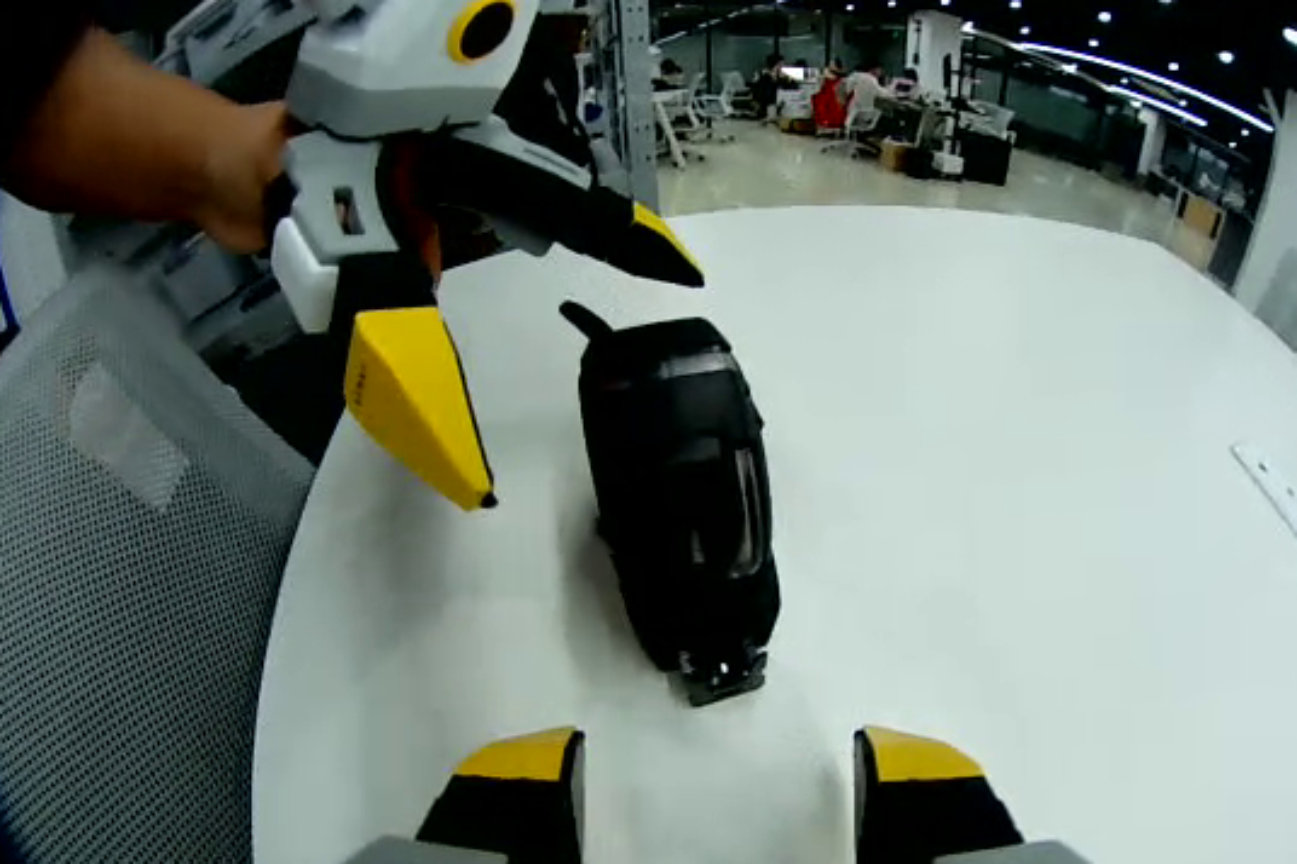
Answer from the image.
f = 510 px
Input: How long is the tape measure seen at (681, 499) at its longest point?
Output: 0.113 m
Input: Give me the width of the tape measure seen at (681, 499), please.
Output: 0.047 m
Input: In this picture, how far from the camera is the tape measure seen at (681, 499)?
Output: 0.126 m
